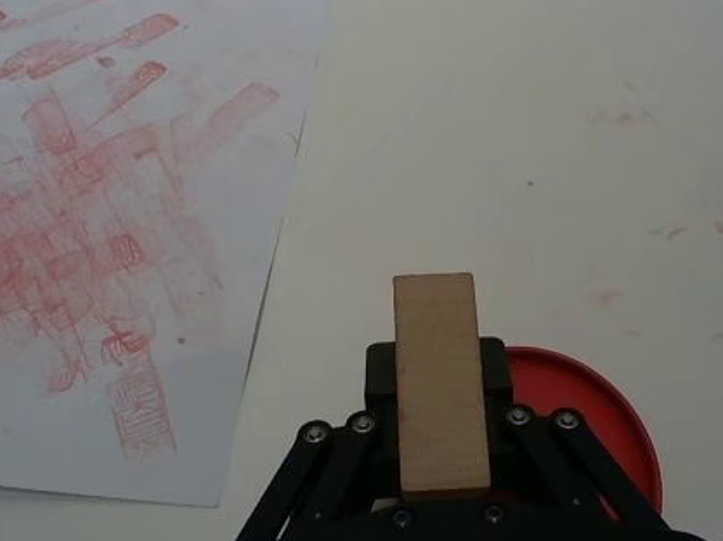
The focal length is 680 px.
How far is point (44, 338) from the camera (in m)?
0.184
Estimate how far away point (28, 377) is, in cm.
17.8
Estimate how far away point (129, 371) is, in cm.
18.1
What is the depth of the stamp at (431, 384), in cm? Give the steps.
Actual span ≈ 1.8 cm
Opposite edges: (398, 386), (483, 382)
Span in the image = √((483 - 398)² + (386 - 382)²) = 85 px
Depth = focal length · actual span / span in the image = 680 · 1.8 / 85 = 14.4 cm
